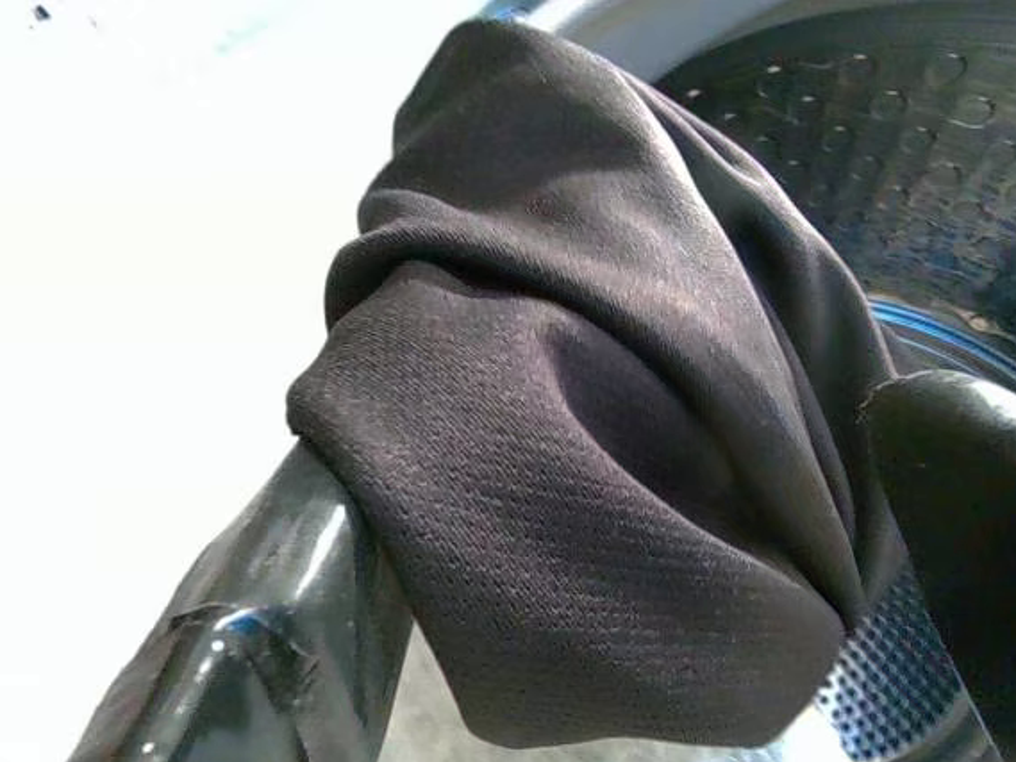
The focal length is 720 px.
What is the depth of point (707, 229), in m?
0.107
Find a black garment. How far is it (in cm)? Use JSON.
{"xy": [595, 373], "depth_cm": 8.2}
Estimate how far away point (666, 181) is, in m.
0.106
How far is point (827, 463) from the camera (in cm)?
11.0
